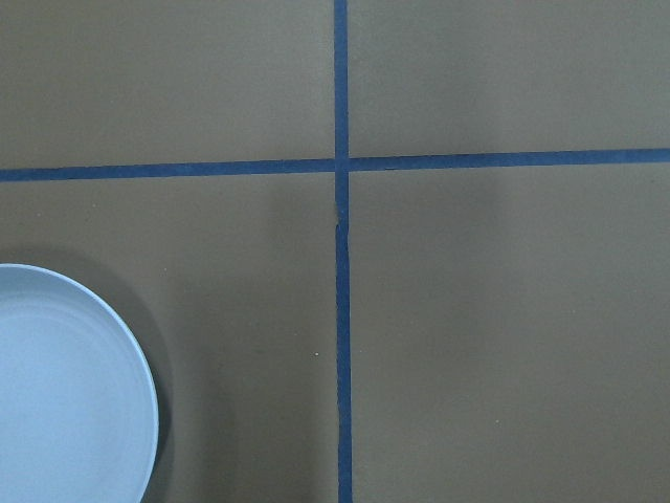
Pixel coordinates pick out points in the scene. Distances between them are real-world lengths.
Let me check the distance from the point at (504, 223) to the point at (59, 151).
Approx. 0.350m.
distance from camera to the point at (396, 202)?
Approx. 0.363m.
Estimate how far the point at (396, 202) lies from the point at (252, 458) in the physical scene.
Approx. 0.218m.
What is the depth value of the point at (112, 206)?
Approx. 0.378m.
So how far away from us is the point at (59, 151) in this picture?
Approx. 0.384m.
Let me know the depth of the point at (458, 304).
Approx. 0.356m.
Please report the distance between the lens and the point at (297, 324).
Approx. 0.363m.
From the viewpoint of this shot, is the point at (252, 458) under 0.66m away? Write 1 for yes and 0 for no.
1
